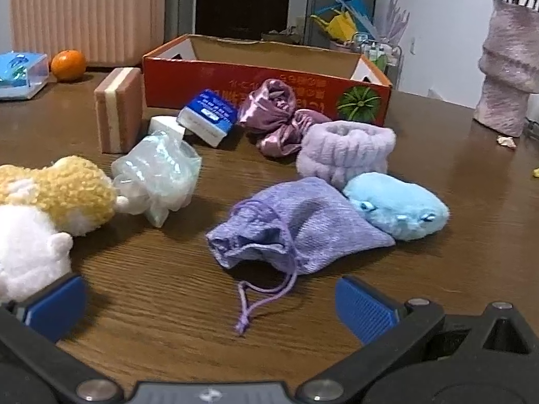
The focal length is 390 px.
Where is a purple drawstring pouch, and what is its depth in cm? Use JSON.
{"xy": [301, 225], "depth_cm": 25.4}
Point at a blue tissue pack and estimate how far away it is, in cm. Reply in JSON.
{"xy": [13, 75], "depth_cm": 52.2}
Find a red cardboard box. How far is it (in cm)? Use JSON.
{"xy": [341, 85], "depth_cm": 45.1}
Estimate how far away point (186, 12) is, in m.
4.460
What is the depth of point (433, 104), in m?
0.646
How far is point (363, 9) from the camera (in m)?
2.379
